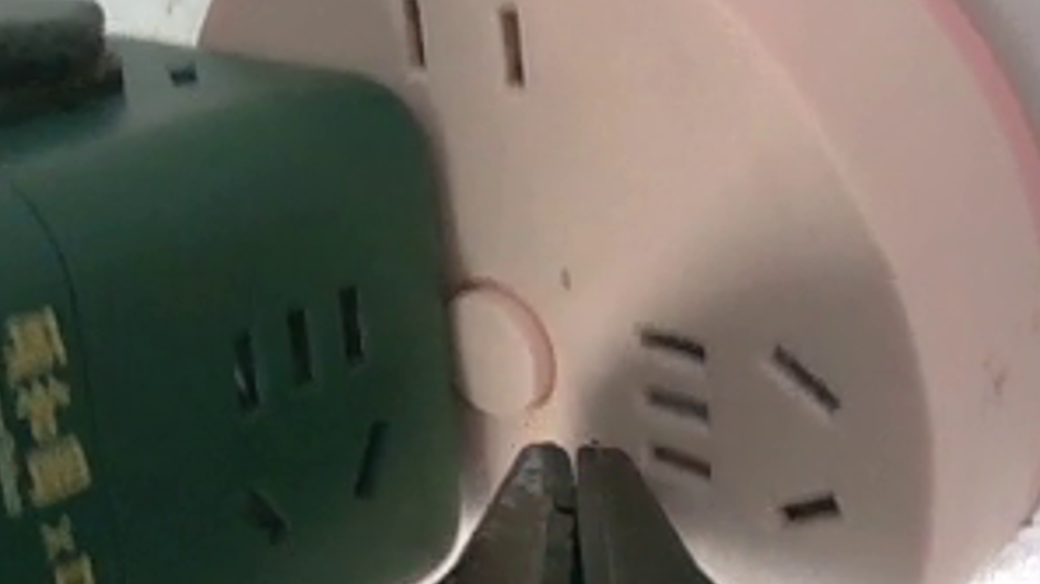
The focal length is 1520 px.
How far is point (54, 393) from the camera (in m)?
0.119
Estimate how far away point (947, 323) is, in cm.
12.1
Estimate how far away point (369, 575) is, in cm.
14.6
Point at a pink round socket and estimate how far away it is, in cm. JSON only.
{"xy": [688, 61], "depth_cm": 12.0}
